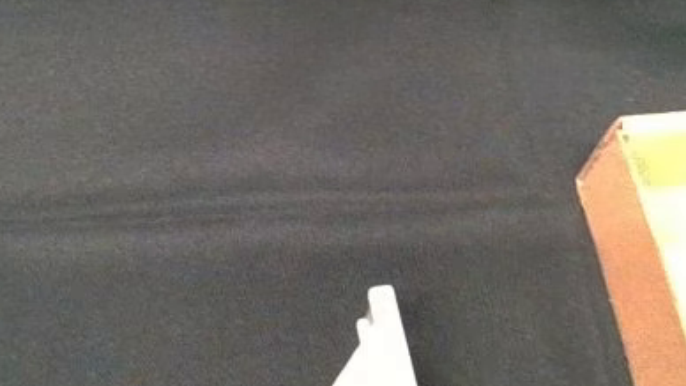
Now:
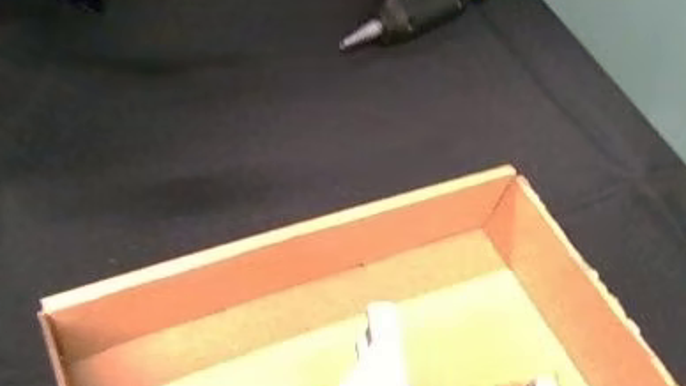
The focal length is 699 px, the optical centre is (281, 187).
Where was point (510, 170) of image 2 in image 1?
out of view
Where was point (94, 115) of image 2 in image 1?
out of view
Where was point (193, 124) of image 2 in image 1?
out of view
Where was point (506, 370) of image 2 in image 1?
out of view
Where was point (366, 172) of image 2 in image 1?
out of view
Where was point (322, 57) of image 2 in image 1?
out of view
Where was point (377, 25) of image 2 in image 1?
out of view
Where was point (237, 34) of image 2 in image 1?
out of view
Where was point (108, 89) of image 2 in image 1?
out of view
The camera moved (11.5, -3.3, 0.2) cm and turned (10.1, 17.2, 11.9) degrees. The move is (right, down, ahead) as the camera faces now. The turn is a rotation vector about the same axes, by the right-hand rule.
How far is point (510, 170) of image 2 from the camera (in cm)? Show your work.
Match in image 1: out of view, so can't triangulate
Depth by eye ≈ 30.2 cm
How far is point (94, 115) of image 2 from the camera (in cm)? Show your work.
Match in image 1: out of view, so can't triangulate
Depth by eye ≈ 33.8 cm
